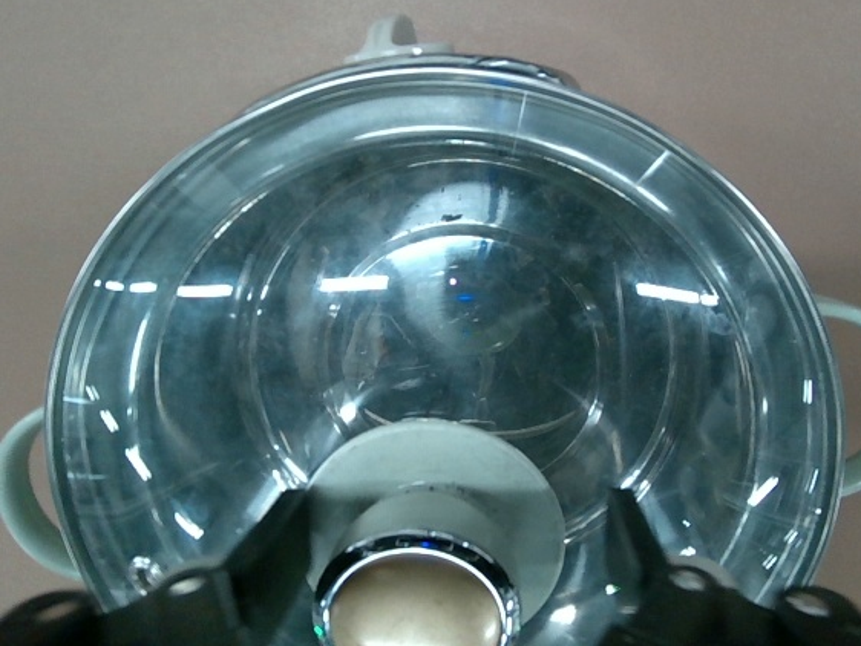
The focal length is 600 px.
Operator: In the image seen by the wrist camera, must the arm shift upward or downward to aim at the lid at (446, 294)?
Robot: up
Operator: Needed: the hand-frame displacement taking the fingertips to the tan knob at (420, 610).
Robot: 0.6cm left, then 0.5cm down, then 3.7cm back
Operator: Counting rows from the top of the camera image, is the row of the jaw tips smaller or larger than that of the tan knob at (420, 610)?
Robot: smaller
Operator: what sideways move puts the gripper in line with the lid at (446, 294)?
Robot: 0.5cm left
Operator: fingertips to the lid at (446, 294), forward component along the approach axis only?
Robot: 2.3cm
